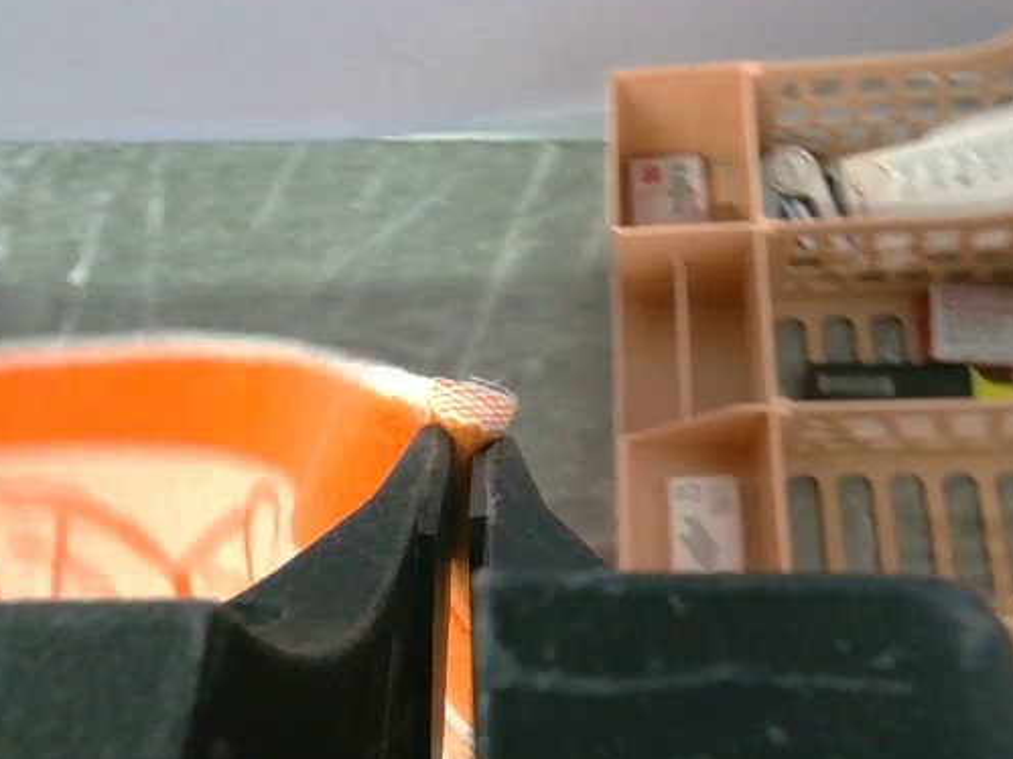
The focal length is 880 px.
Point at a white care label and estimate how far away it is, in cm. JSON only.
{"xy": [707, 538], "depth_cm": 37.6}
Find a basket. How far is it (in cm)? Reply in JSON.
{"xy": [892, 488], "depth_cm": 41.2}
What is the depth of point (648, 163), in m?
0.467
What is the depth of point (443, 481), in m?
0.116
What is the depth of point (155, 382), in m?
0.180
